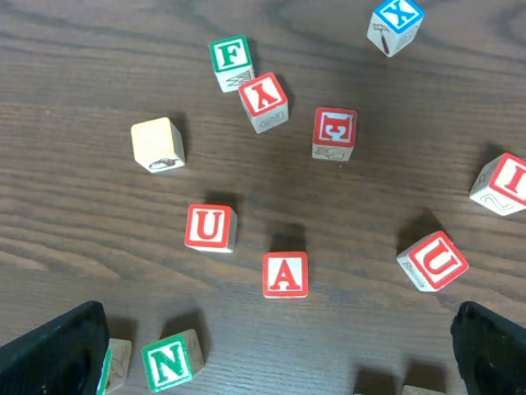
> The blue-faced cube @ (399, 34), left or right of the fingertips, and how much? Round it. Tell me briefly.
From here, 10 centimeters right.
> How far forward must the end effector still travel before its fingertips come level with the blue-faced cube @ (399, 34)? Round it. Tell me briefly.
24 centimeters.
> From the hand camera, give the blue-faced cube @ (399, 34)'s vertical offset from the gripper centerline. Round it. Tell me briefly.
Just 7 centimeters up.
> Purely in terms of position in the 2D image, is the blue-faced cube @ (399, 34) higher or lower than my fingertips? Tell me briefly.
The blue-faced cube @ (399, 34) is higher in the 2D image.
